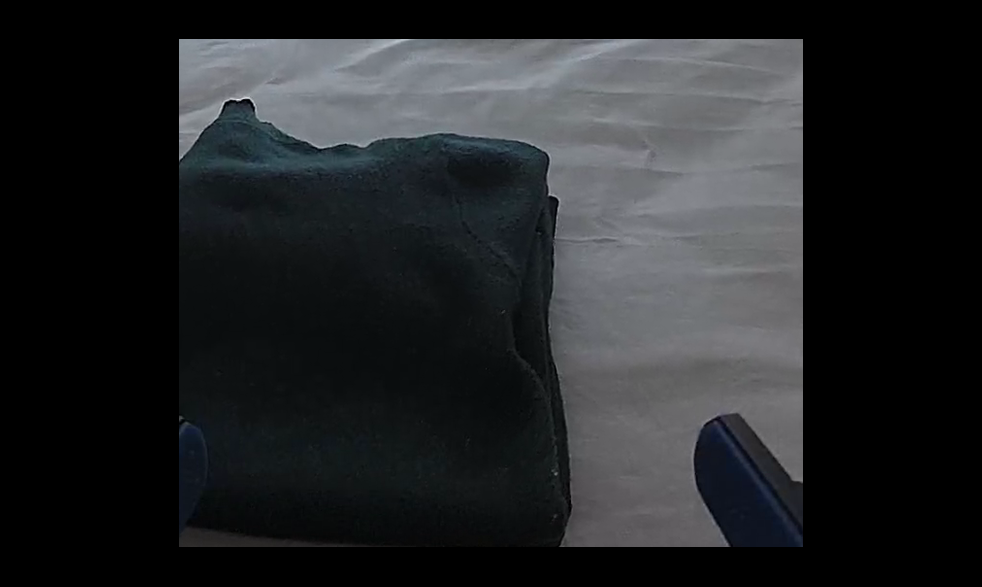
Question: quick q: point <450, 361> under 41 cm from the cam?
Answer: Yes.

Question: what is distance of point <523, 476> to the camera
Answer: 21.6 cm.

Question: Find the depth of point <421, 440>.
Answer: 22.4 cm.

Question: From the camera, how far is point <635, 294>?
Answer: 31.9 cm.

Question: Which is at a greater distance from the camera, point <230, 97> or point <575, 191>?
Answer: Point <230, 97>.

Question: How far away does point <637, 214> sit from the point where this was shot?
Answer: 37.3 cm.

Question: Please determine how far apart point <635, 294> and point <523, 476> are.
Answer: 14.0 cm.

